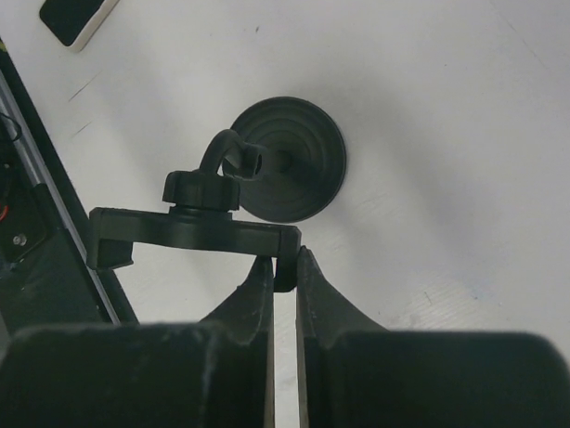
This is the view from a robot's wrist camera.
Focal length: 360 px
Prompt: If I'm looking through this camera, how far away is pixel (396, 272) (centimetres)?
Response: 31.2 centimetres or so.

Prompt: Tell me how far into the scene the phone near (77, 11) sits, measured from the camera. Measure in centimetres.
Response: Close to 41.0 centimetres.

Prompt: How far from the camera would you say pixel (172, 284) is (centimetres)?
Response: 37.6 centimetres, roughly.

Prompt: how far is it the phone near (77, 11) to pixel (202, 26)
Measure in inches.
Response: Estimated: 6.2 inches.

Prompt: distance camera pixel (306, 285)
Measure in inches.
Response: Looks like 4.0 inches.

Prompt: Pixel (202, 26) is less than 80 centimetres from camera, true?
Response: yes

